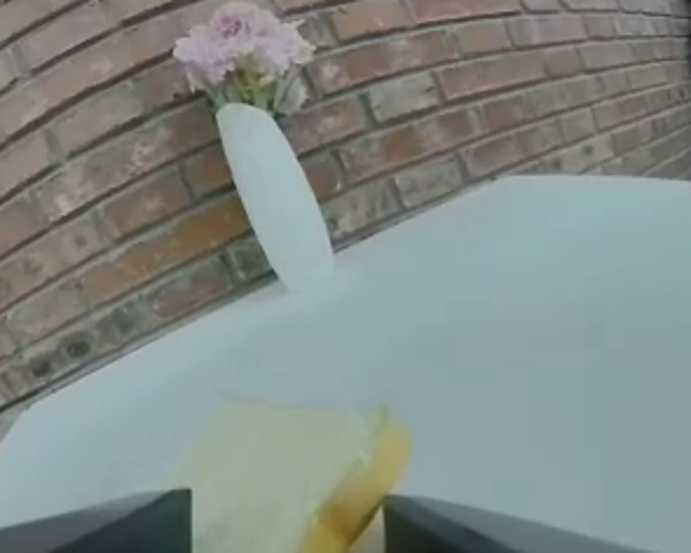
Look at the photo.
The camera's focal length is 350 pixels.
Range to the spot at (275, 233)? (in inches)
14.3 inches

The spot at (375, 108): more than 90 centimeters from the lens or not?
Nope

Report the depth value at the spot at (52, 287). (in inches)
13.5 inches

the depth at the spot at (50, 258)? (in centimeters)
33.7 centimeters

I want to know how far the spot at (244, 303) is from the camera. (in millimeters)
409 millimeters

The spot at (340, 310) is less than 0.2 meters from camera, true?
Nope

